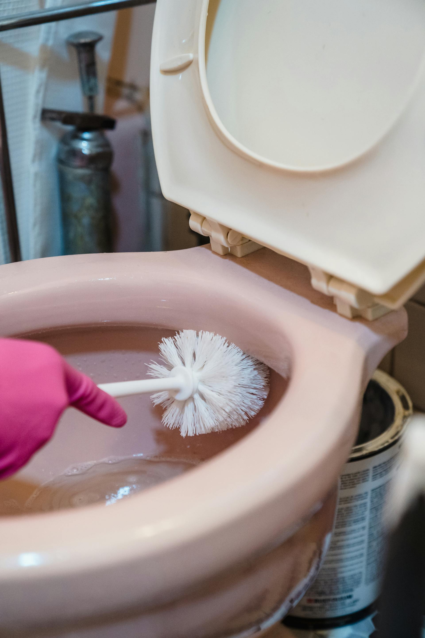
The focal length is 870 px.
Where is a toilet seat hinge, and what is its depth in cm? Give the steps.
Pixel: (347, 296)
Edges: (308, 268), (381, 316)
Size in the image = √((381 − 308)² + (316 − 268)²) = 87 px
Physical size ≈ 6.2 cm
Depth = focal length × physical size ÷ size in the image = 870 × 6.2 ÷ 87 = 62.0 cm
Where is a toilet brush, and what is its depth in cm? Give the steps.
Pixel: (201, 383)
Edges: (101, 383), (267, 387)
Size in the image = √((267 − 101)² + (387 − 383)²) = 166 px
Physical size ≈ 12.4 cm
Depth = focal length × physical size ÷ size in the image = 870 × 12.4 ÷ 166 = 65.0 cm
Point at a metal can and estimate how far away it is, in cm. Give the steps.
Pixel: (359, 515)
Edges: (330, 626), (393, 380)
Size in the image = √((393 − 330)² + (626 − 380)²) = 254 px
Physical size ≈ 22.2 cm
Depth = focal length × physical size ÷ size in the image = 870 × 22.2 ÷ 254 = 76.0 cm
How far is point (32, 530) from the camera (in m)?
0.478
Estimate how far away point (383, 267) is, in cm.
58.3
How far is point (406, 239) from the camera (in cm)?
57.5
